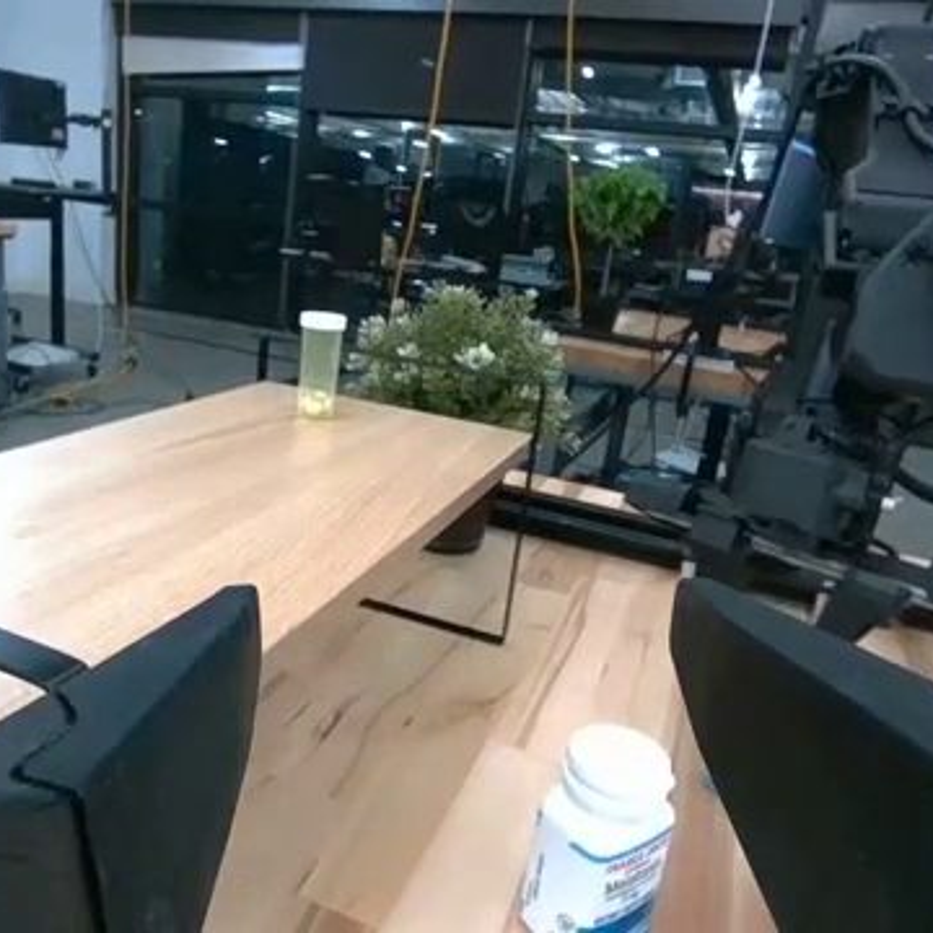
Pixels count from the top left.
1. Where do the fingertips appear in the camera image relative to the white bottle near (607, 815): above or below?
Above.
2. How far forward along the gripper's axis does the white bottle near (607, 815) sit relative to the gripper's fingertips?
6.0 inches.
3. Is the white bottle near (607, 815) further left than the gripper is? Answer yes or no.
No.
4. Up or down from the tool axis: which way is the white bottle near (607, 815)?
Down.
